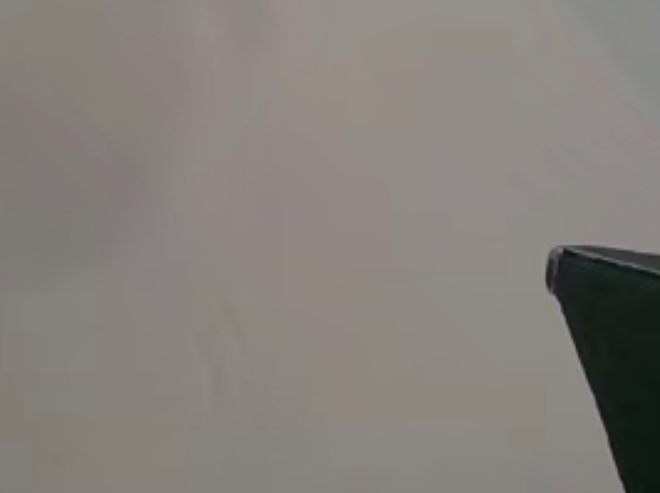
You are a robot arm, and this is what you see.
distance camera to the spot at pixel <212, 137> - 28.4 centimetres.
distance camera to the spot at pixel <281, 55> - 30.4 centimetres.
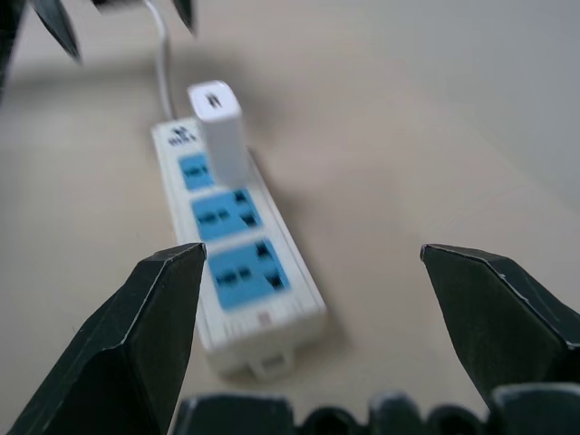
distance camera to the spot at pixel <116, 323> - 6.1 centimetres.
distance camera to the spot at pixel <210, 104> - 20.5 centimetres.
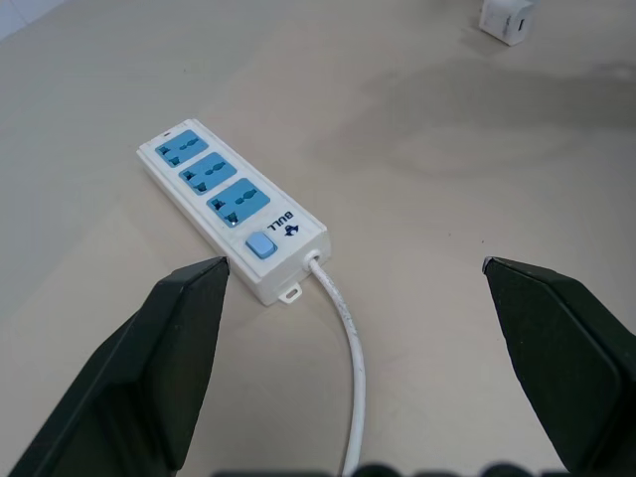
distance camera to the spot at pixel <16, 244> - 30.3 centimetres.
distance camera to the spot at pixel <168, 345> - 6.6 centimetres.
